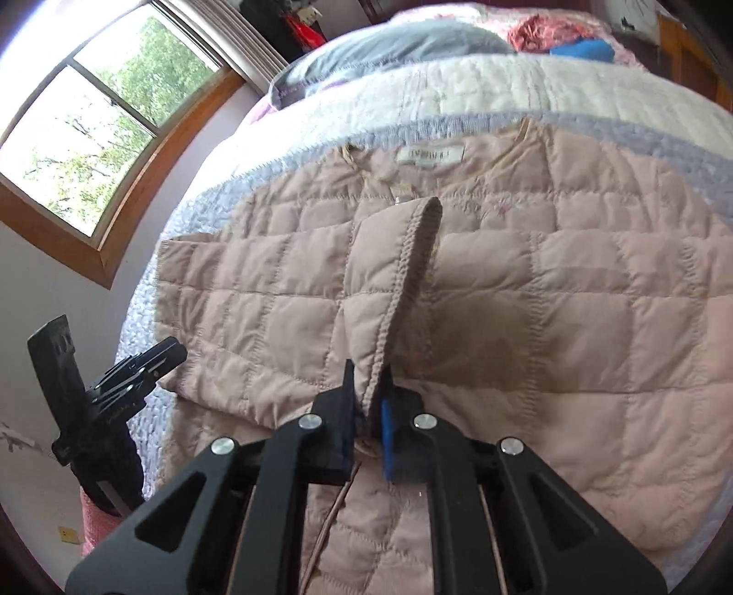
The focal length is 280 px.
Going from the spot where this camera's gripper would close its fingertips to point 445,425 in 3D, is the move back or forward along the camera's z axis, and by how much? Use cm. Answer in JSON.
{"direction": "back", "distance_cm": 5.5}

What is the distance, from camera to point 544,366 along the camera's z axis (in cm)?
11.0

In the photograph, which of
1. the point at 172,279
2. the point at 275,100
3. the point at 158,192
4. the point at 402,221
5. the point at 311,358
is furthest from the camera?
the point at 158,192

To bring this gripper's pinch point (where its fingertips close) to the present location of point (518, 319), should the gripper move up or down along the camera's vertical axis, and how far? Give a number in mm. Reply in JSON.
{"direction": "up", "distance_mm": 28}

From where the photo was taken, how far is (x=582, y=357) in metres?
0.102

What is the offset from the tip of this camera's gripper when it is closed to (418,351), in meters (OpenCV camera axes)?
(0.024, -0.011, 0.011)

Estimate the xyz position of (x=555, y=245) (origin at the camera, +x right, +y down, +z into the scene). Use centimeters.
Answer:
(10.0, -3.0, 12.5)

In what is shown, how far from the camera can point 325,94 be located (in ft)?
1.401

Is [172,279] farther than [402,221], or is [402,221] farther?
[172,279]

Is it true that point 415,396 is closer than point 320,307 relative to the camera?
Yes

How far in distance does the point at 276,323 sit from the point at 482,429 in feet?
0.445

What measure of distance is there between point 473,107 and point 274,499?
0.339 metres

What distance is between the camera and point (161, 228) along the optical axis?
108.2cm

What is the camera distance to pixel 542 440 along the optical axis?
10.1 centimetres

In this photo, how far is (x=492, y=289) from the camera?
0.430 feet

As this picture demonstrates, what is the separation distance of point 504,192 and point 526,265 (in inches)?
2.67

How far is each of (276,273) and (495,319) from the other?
14.5 centimetres

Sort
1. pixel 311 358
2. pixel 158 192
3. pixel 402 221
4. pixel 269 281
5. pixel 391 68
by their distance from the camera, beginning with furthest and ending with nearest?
1. pixel 158 192
2. pixel 391 68
3. pixel 269 281
4. pixel 311 358
5. pixel 402 221

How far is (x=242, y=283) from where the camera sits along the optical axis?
0.213 meters

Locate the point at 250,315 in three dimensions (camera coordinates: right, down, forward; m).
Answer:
(-0.085, 0.010, 0.190)

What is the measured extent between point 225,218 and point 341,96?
0.283 m

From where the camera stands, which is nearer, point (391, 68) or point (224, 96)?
point (391, 68)

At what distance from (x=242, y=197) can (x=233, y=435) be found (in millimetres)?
331

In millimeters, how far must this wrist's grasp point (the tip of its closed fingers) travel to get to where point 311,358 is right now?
42

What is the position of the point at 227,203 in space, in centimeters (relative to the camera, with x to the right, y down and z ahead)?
(-22.6, -15.6, 39.0)

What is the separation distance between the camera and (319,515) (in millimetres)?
138

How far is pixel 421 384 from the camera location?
137 mm
